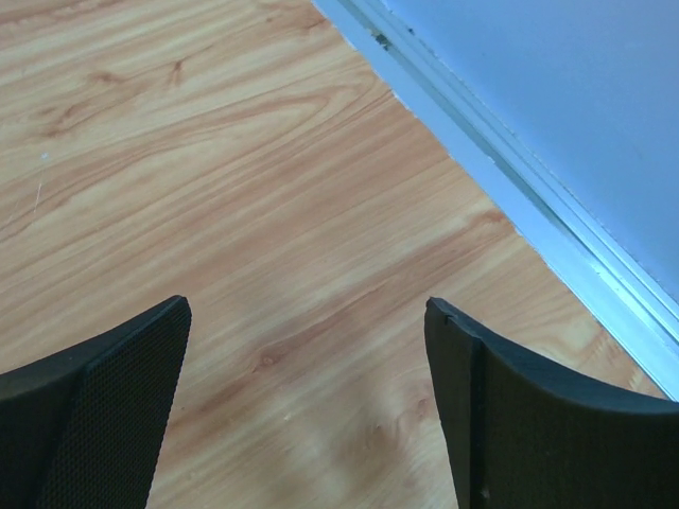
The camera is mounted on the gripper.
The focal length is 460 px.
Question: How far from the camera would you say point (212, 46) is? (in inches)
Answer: 11

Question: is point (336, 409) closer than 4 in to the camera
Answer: No.

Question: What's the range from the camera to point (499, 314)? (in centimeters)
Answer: 22

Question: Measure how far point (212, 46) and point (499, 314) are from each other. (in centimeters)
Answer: 22

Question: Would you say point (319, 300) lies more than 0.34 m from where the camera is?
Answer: No.

